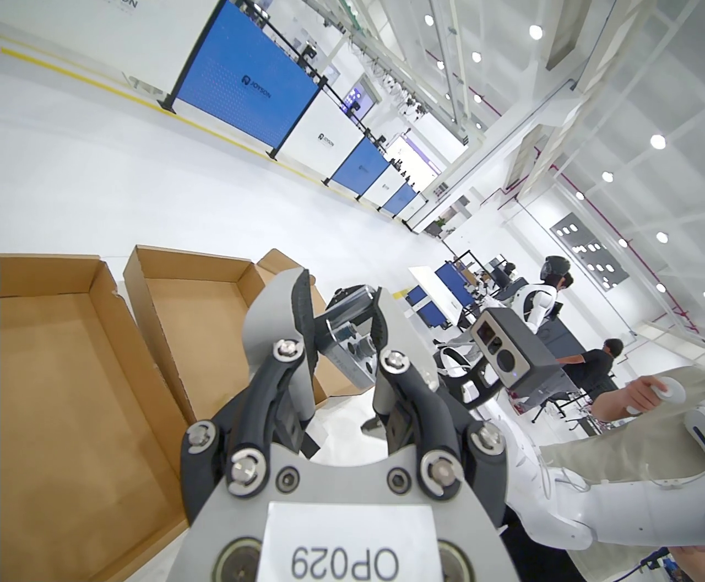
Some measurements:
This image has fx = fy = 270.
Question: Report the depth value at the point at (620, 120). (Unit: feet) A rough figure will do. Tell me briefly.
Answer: That's 13 feet.

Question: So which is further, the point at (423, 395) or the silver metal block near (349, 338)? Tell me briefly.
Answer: That's the silver metal block near (349, 338).

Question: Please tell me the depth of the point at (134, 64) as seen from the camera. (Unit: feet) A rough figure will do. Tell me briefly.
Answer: It's about 6 feet away.

